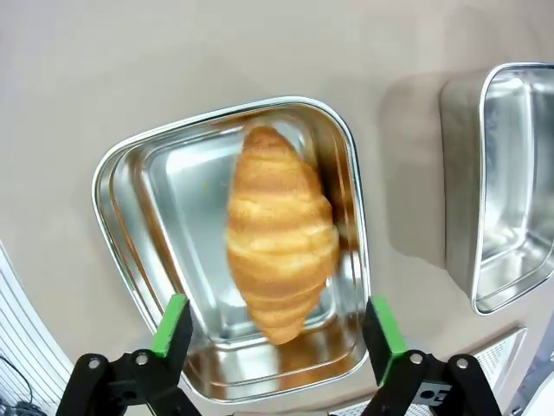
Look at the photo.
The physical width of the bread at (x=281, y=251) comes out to 6.3 centimeters.
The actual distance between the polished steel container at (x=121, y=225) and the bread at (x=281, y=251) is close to 8.6 centimeters.
